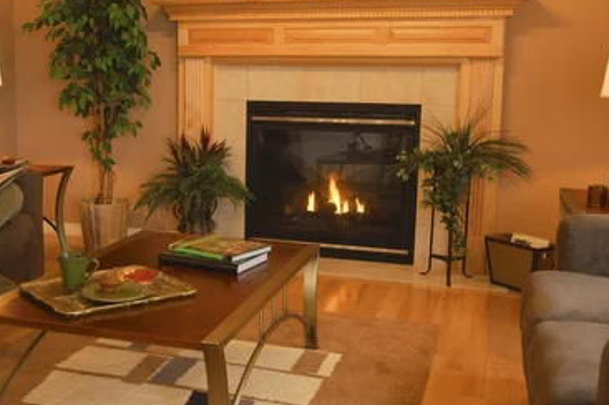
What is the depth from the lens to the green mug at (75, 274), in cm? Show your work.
Edge pixels: (74, 251), (74, 292)
Actual size across the line of sight ≈ 11.8 cm
Size in pixels = 292 − 251 = 41 px
Focal length ≈ 880 px
Depth = focal length × actual size / size in pixels = 880 × 11.8 / 41 = 253.3 cm
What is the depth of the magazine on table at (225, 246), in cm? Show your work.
Edge pixels: (175, 242), (266, 253)
Actual size across the line of sight ≈ 30.9 cm
Size in pixels = √((266 − 175)² + (253 − 242)²) = 92 px
Depth = focal length × actual size / size in pixels = 880 × 30.9 / 92 = 295.6 cm
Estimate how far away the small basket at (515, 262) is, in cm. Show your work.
Edge pixels: (486, 262), (553, 262)
Actual size across the line of sight ≈ 32.4 cm
Size in pixels = 553 − 486 = 67 px
Depth = focal length × actual size / size in pixels = 880 × 32.4 / 67 = 425.6 cm
